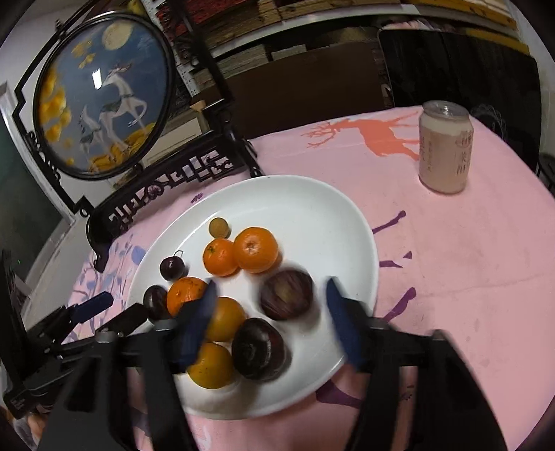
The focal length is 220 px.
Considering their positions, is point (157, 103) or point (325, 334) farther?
point (157, 103)

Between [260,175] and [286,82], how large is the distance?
0.743m

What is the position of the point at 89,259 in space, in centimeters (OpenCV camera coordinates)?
(-45.5, 8.3, 38.0)

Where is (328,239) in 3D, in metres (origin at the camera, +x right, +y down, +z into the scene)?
(0.046, 0.012, 0.195)

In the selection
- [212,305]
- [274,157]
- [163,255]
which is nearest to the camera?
[212,305]

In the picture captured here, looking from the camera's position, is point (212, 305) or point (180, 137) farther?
point (180, 137)

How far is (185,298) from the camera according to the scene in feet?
0.543

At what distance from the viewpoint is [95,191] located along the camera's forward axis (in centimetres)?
96.4

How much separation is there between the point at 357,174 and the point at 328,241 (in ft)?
0.382

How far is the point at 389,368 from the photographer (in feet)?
0.173

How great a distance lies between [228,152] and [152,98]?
162 millimetres

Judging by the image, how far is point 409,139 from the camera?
27.7 centimetres

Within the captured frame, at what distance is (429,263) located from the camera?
14.9cm

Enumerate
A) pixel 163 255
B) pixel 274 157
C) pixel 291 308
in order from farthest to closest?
pixel 274 157 > pixel 163 255 > pixel 291 308

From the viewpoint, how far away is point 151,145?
0.994ft

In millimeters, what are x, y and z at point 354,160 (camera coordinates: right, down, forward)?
(107, -91, 283)

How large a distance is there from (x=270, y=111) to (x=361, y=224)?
3.004 feet

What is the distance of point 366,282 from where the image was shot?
0.443 ft

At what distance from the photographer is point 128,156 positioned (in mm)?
298

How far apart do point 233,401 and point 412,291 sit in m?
0.154

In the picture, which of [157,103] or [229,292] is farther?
[157,103]

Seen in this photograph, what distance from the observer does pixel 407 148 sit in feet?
0.864

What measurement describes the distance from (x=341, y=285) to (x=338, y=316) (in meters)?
0.070
